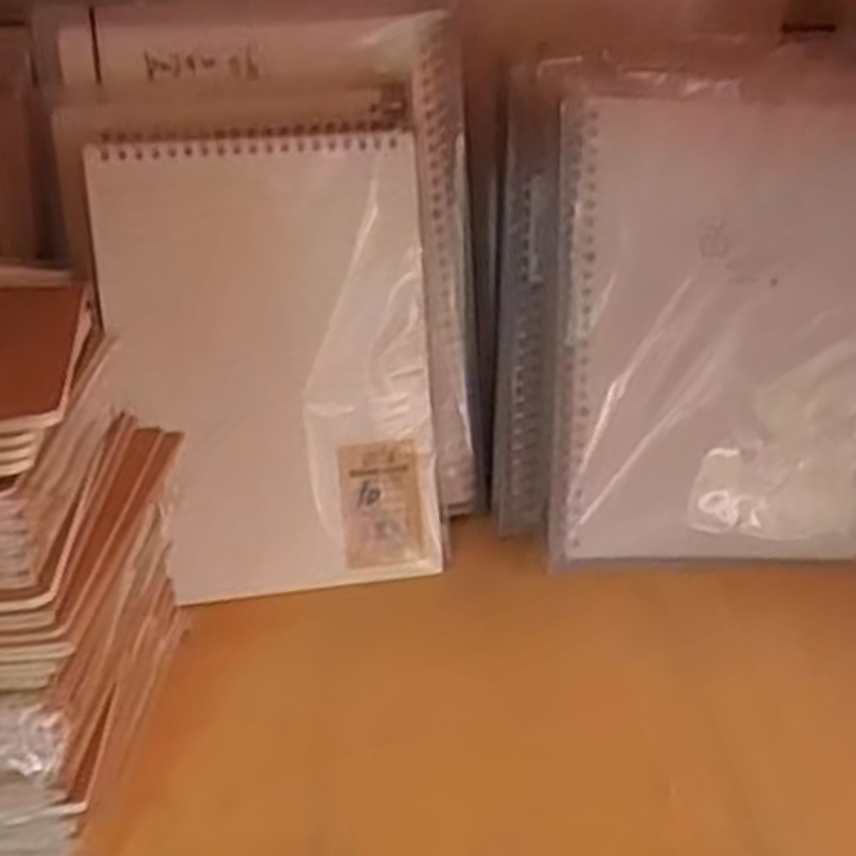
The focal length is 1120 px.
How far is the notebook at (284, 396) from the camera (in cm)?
62.2
